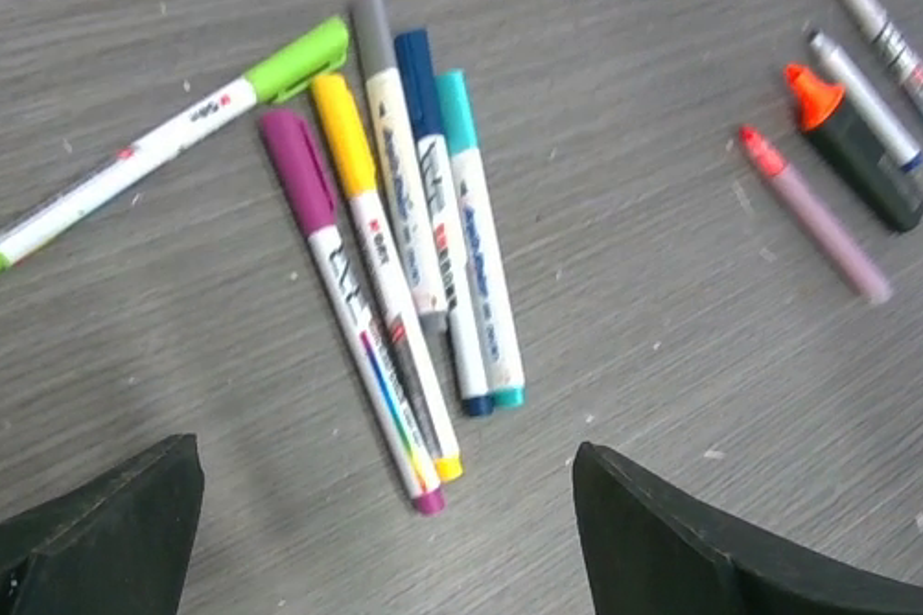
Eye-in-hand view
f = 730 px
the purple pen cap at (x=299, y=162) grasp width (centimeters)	1.6
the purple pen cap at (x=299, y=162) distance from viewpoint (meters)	0.235
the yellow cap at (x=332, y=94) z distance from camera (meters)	0.241
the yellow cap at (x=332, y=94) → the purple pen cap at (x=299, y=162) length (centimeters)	2.7
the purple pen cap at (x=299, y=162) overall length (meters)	0.041
